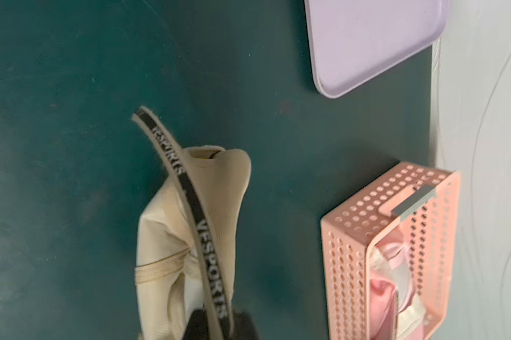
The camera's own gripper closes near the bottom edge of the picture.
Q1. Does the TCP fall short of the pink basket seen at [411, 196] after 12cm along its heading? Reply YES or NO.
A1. YES

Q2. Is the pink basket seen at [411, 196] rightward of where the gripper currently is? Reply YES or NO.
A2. YES

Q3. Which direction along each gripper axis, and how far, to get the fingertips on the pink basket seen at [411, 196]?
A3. right 24.9cm, down 17.2cm, forward 29.8cm

